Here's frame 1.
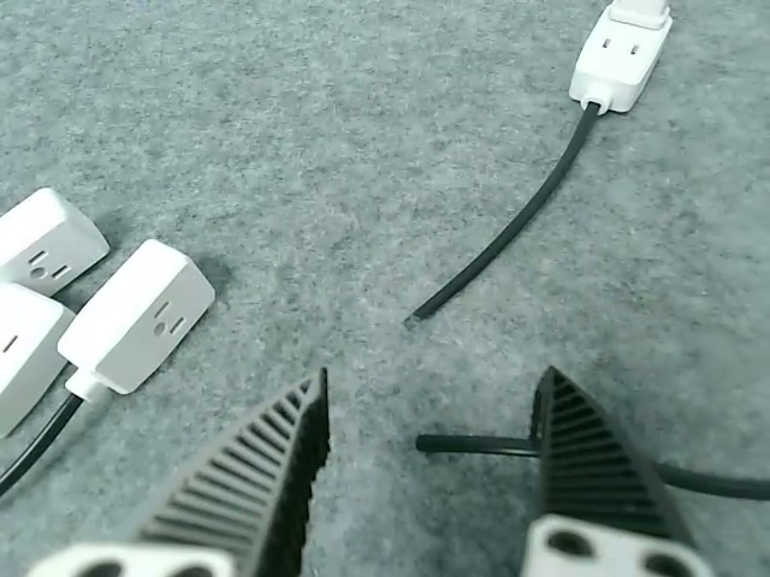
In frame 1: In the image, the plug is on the left.
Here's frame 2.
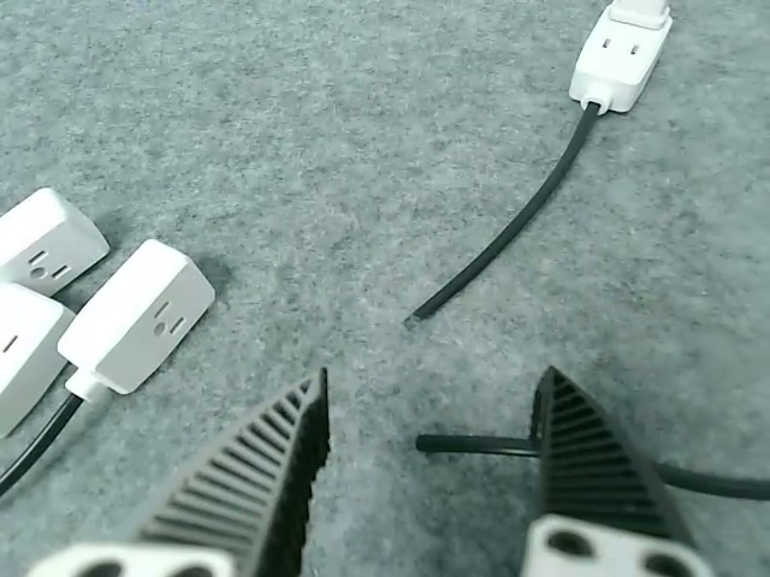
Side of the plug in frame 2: left.
